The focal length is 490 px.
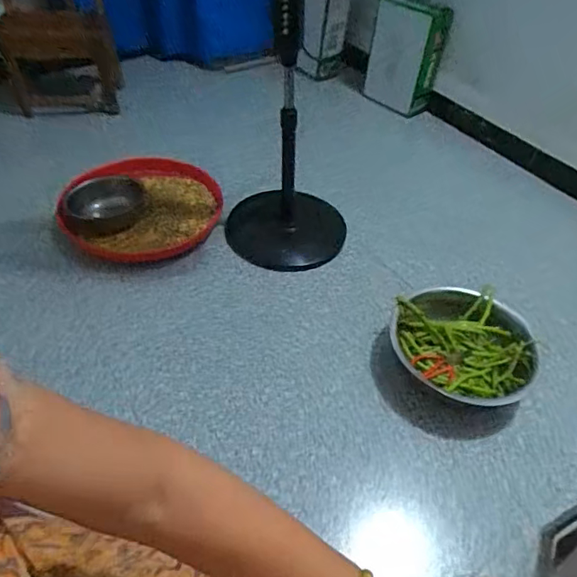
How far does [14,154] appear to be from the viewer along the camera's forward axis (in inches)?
61.25

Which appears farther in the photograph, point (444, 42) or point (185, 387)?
point (444, 42)

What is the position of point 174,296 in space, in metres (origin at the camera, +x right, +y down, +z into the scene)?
(-0.285, 0.021, 1.228)

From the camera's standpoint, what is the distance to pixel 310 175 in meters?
1.612

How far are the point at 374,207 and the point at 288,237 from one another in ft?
1.036

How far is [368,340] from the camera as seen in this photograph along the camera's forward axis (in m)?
1.185

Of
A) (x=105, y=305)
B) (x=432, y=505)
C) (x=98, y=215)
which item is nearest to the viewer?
(x=432, y=505)

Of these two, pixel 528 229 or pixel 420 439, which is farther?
pixel 528 229

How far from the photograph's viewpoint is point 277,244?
141.1 cm

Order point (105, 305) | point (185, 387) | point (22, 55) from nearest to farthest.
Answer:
point (185, 387), point (105, 305), point (22, 55)

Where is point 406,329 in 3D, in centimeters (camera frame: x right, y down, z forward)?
(28.0, 9.8, 116.8)

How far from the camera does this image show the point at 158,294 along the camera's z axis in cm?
122.6

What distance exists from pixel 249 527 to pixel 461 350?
887mm

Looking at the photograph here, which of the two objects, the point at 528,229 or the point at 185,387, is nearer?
the point at 185,387

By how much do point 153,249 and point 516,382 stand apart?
929 mm

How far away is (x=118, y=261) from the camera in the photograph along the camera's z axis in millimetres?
1270

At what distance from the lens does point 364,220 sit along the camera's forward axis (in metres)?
1.494

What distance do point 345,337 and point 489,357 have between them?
33.0 centimetres

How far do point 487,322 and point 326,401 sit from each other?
1.396 ft

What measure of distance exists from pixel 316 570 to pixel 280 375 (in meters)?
0.753

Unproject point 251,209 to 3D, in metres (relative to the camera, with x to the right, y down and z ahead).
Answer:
(-0.104, -0.223, 1.389)

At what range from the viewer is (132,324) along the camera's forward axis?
3.819 ft

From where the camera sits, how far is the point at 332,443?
100.7 cm
